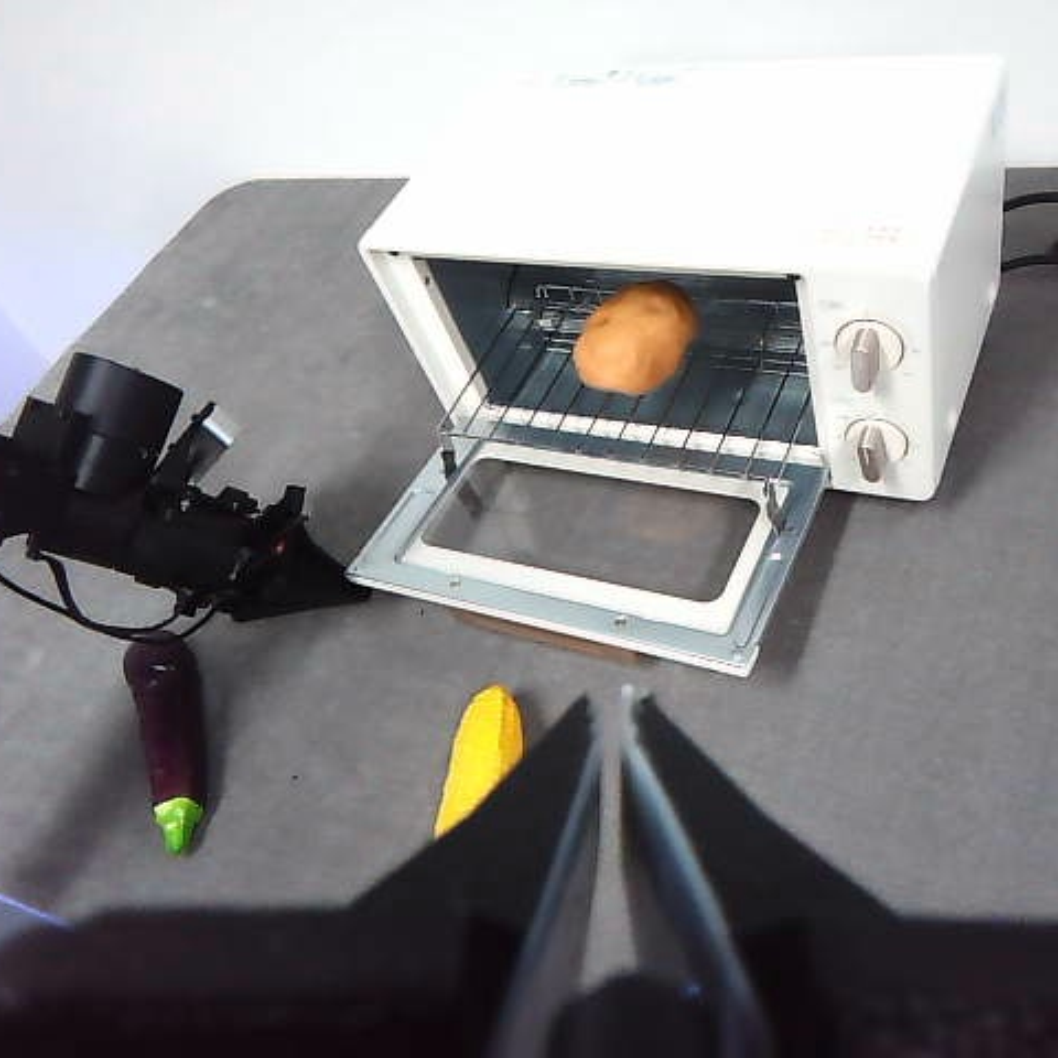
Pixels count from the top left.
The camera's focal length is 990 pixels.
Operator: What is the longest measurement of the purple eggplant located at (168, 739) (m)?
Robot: 0.14 meters.
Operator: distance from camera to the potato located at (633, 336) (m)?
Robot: 0.61 meters.
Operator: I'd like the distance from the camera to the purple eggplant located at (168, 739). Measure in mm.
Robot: 642 millimeters.
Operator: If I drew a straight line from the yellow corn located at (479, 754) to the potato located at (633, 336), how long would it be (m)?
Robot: 0.27 meters.
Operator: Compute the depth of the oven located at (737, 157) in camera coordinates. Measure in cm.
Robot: 59 centimeters.
